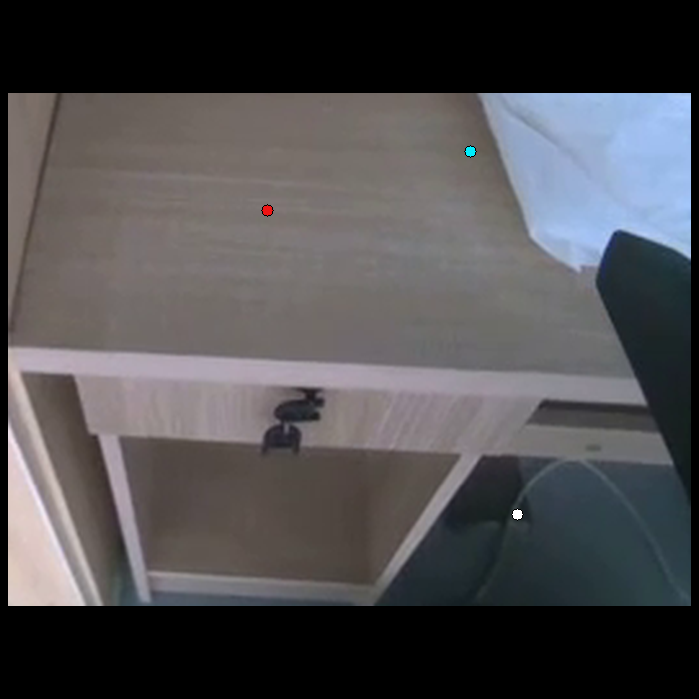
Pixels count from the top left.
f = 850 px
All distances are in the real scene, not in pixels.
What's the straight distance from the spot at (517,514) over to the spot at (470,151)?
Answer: 71.6 centimeters
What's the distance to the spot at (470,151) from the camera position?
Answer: 56.5 centimeters
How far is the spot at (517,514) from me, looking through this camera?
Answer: 118.4 centimeters
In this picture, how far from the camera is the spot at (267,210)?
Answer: 51.5 centimeters
